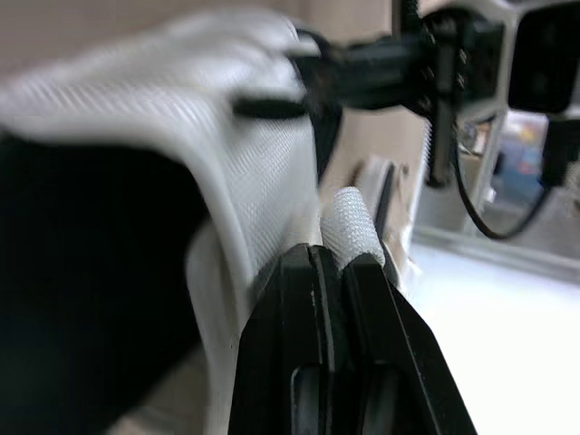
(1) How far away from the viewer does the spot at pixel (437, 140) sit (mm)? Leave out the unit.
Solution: 160
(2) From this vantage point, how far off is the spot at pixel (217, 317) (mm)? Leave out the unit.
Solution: 87
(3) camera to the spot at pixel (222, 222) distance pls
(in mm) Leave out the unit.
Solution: 75
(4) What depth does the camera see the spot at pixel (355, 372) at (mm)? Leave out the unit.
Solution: 58
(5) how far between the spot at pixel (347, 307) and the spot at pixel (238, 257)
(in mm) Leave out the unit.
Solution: 26
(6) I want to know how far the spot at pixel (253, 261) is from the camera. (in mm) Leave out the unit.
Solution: 81
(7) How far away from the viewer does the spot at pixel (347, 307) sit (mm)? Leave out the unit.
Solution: 66
